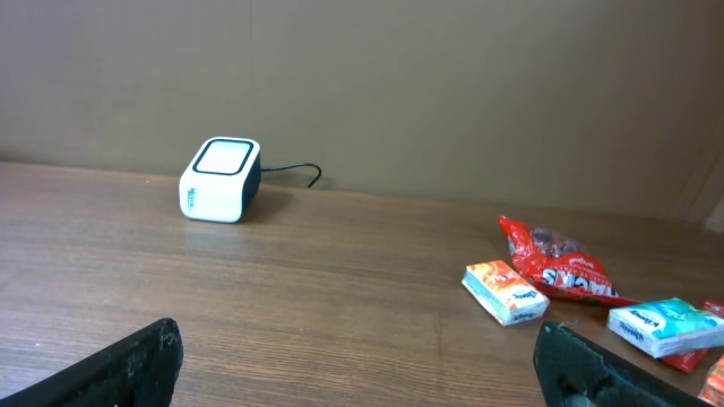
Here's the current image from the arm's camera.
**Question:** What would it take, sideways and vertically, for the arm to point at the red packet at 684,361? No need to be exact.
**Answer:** Right: 30 centimeters and down: 20 centimeters

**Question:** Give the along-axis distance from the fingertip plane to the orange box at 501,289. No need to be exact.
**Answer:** 23 centimeters

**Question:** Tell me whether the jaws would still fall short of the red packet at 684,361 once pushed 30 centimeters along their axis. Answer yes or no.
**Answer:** No

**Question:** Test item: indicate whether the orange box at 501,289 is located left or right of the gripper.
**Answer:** Right

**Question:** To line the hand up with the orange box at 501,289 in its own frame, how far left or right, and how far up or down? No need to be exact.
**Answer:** Right: 14 centimeters and down: 16 centimeters

